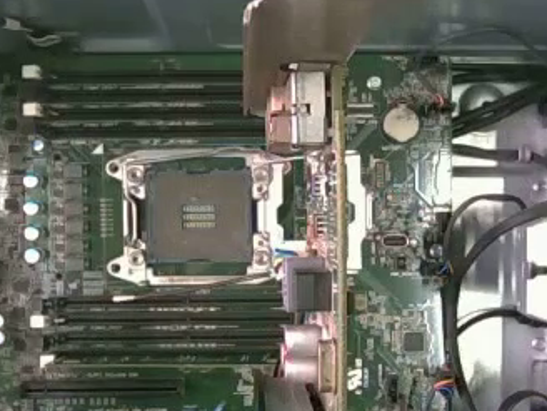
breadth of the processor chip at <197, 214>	5.8 centimeters
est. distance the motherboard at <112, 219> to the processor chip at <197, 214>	4.7 centimeters
